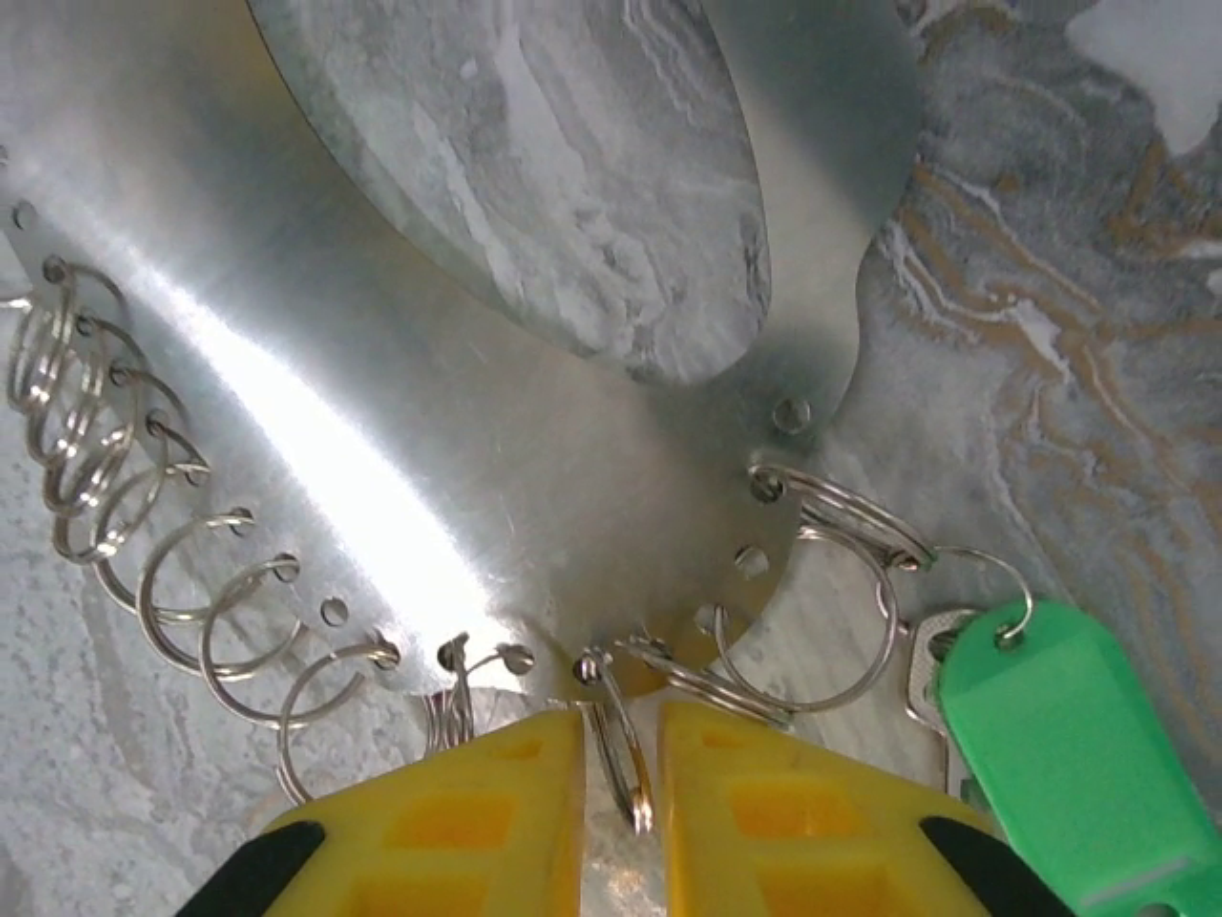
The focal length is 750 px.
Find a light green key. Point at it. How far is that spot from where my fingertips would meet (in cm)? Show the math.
Where the fingertips would meet: pixel (622, 741), depth ≈ 9.3 cm
Light green key: pixel (1070, 746), depth ≈ 8.7 cm
Ahead = object depth − fingertip depth = 8.7 − 9.3 = -0.6 cm
Right of the fingertips ≈ 5.3 cm
Down from the fingertips ≈ -0.1 cm
Total distance = √(ahead² + right² + down²) = √((-0.6)² + 5.3² + (-0.1)²) = 5.3 cm
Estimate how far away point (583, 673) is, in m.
0.102
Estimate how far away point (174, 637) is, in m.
0.115
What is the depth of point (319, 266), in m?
0.105
